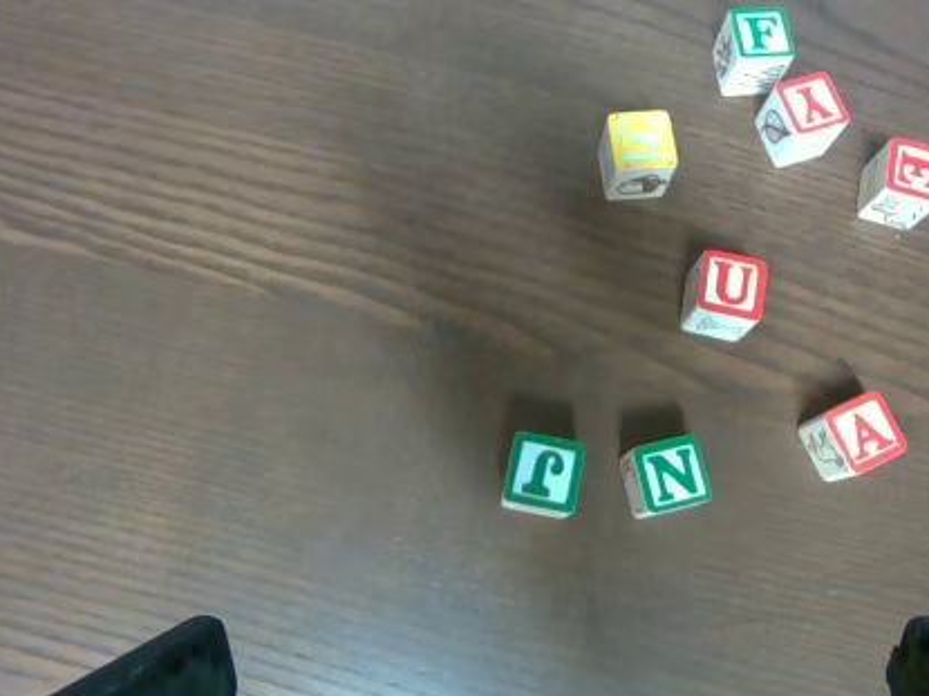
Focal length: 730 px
Q: What's the yellow-faced cube at (636,155)'s width (centimeters)?
A: 3.7cm
Q: What depth would a depth sensor at the camera report for the yellow-faced cube at (636,155) (centimeters)?
A: 34.6cm
